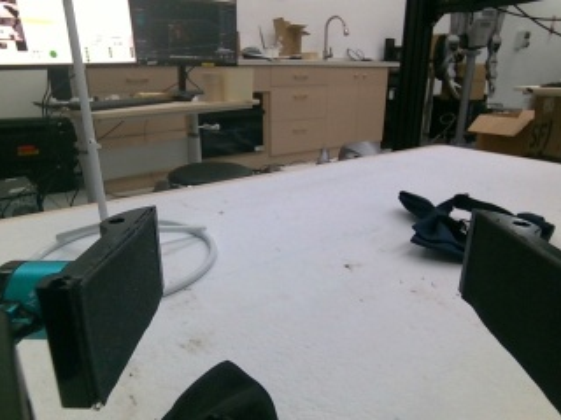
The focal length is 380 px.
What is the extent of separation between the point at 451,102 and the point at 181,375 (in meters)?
3.944

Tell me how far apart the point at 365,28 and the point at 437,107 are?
3.349 ft

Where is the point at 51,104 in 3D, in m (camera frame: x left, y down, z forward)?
(0.882, -0.409, 1.442)

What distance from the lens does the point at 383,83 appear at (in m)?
3.532

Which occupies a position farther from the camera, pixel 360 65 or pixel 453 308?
pixel 360 65

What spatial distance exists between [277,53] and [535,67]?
9.043 feet

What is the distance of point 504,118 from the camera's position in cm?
213.1

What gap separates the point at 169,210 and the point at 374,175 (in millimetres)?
275

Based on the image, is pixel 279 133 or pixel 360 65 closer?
pixel 279 133

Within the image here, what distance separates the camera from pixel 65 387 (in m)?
0.064

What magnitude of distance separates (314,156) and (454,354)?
10.554ft

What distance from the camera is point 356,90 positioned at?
3.394m

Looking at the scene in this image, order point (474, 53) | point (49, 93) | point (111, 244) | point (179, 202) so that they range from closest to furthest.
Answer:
point (111, 244) → point (179, 202) → point (49, 93) → point (474, 53)

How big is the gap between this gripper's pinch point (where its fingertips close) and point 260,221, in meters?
0.250

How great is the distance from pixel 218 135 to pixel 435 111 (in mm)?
2161

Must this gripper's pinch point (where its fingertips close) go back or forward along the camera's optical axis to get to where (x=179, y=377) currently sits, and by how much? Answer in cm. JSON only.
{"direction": "forward", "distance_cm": 6.3}

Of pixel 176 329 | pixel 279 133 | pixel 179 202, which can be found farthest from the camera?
pixel 279 133

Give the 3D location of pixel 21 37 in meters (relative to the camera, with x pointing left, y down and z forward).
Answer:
(0.927, -0.619, 1.336)

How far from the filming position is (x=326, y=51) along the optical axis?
3.486m

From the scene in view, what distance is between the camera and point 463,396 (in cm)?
16.8

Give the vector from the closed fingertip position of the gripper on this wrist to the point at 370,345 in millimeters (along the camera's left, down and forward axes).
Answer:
(-39, 63, 85)

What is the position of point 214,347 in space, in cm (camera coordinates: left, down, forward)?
(3.4, 7.1, 19.7)

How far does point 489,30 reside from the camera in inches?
127.77

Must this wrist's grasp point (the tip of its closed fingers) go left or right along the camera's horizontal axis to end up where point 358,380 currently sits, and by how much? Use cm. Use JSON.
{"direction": "right", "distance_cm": 2.9}

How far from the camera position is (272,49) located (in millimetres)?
3061

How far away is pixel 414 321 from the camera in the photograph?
0.718 ft
